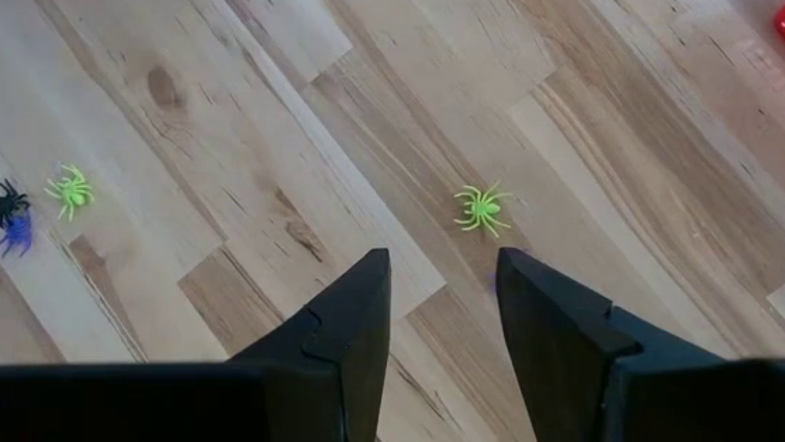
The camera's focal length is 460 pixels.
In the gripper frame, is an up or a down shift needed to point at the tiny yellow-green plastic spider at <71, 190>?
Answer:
down
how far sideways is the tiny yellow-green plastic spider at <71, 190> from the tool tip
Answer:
left by 22.6 cm
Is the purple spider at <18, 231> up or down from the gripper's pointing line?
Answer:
down
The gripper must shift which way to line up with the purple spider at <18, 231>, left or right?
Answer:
left
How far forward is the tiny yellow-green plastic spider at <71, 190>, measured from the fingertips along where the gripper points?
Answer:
17.5 cm
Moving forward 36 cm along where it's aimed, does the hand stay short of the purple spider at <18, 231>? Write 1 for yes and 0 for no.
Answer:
0
